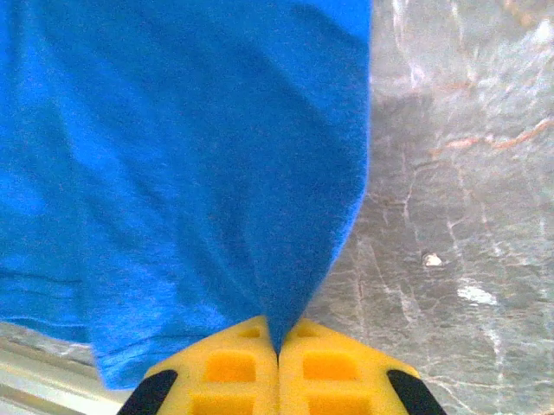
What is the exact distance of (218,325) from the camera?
11.5 centimetres

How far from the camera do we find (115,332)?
0.409 feet

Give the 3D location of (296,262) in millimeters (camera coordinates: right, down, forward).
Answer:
(5, 18, 105)

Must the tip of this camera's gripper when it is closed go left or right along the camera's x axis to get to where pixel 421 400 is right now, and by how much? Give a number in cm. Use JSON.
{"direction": "right", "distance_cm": 2.2}

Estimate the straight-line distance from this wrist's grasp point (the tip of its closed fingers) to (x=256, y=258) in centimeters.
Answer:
2.5

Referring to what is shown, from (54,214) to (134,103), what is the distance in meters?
0.058

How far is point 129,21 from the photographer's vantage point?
107 mm

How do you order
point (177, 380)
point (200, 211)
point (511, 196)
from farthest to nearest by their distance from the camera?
point (200, 211) → point (511, 196) → point (177, 380)

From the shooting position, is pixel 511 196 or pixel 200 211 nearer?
pixel 511 196

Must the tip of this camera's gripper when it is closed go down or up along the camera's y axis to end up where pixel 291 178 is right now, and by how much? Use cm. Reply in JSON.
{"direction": "up", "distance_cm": 4.3}

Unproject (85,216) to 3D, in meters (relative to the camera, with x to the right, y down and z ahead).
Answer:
(-0.071, 0.004, 0.122)

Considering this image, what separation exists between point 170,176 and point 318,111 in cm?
5.5

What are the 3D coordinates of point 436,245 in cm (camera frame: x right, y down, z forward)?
(4.6, 1.2, 9.8)

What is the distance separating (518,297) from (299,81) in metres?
0.087

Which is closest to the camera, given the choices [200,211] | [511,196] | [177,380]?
[177,380]

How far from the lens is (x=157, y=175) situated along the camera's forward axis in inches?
4.57

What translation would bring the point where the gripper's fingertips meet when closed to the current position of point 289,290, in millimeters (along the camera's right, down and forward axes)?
(2, -8, 12)

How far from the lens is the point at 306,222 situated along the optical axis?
0.103 m

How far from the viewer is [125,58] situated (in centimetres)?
11.1

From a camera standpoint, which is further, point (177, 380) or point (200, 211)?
point (200, 211)

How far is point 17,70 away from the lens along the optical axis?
12.3cm

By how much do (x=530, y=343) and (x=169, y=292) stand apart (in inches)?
4.50

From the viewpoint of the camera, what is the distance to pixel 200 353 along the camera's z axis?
0.070 m

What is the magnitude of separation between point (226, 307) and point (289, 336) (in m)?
0.043

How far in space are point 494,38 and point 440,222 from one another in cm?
5.0

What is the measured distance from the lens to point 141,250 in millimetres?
120

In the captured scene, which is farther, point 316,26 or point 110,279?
point 110,279
